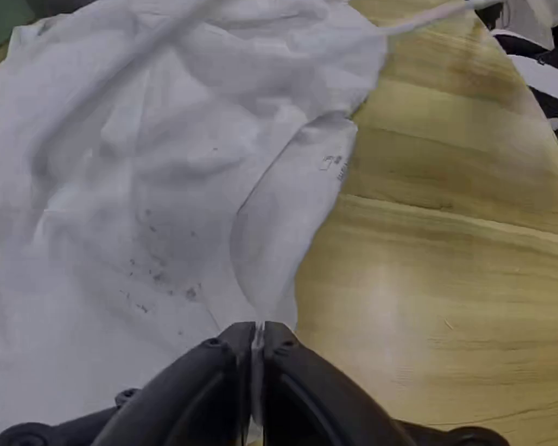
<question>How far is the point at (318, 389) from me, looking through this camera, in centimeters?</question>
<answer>7.1 centimeters</answer>
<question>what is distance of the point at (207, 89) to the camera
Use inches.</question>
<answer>8.2 inches</answer>
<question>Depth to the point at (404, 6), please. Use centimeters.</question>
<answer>34.1 centimeters</answer>
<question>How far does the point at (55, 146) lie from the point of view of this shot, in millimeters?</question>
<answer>180 millimeters</answer>
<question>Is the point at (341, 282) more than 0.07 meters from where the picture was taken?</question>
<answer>yes</answer>
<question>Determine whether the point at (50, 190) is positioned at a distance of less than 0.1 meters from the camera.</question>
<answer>no</answer>
